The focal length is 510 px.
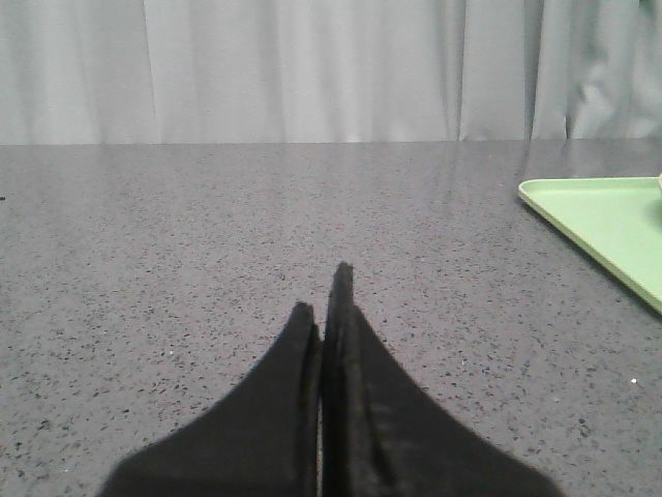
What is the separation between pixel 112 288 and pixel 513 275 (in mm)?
272

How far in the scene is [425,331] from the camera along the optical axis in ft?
0.947

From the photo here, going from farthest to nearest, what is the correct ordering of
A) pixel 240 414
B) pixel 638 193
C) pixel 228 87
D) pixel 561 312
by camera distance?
pixel 228 87
pixel 638 193
pixel 561 312
pixel 240 414

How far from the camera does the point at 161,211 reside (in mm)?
477

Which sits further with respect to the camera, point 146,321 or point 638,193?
point 638,193

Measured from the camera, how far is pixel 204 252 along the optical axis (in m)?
0.392

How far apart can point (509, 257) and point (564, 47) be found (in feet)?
1.549

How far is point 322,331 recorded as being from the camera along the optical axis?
11.36 inches

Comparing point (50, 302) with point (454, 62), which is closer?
point (50, 302)

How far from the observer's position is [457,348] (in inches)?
10.79

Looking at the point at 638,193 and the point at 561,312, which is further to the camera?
the point at 638,193

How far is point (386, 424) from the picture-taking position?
0.221 ft

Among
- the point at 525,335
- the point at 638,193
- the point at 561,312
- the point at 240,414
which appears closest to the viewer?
the point at 240,414

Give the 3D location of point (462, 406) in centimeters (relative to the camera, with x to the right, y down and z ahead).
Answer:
(6.0, 8.2, 23.3)

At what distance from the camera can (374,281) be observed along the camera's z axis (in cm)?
34.5

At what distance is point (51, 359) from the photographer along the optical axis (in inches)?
10.51

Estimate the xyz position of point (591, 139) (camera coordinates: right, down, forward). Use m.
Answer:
(0.384, -0.128, 0.759)

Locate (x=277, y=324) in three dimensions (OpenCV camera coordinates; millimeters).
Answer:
(-32, 58, 296)

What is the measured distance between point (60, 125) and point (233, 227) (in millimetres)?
446

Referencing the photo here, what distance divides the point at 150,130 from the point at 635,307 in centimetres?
64.5

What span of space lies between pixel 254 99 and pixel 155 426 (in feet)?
1.876

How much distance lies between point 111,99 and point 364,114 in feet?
1.180

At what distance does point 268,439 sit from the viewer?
0.062 metres
